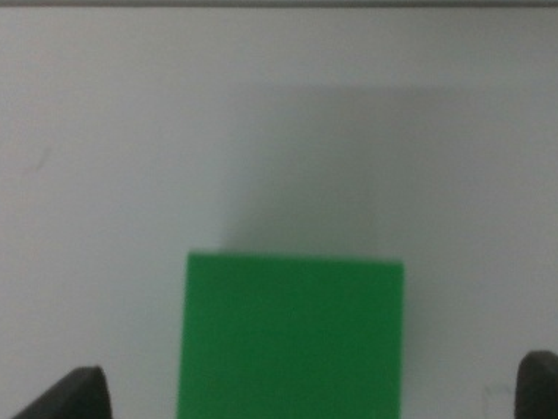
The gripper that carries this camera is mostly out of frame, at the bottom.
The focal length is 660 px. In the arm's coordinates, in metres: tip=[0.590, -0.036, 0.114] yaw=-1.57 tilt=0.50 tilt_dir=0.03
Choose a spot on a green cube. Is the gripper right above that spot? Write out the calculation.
Green cube: pixel (290, 368)
Going straight down, the gripper lands at: (323, 388)
Error right in the image ≈ -0.007 m
Error up in the image ≈ 0.005 m
Image right, in the arm's axes = (cos(yaw), sin(yaw)) = (cos(-1.57), sin(-1.57)) = (0.001, -1.000)
Image up, in the arm's axes = (-sin(yaw), cos(yaw)) = (1.000, 0.001)
Move = error right × image right + error up × image up = -0.007 × (0.001, -1.000) + 0.005 × (1.000, 0.001) = (0.005, 0.007) m
Goal = tip + move = (0.590, -0.036) + (0.005, 0.007) = (0.595, -0.029) m
Length of the move = √(0.005² + 0.007²) = 0.009 m
Lined up (within 0.02 m)? 0.009 < 0.02, so yes
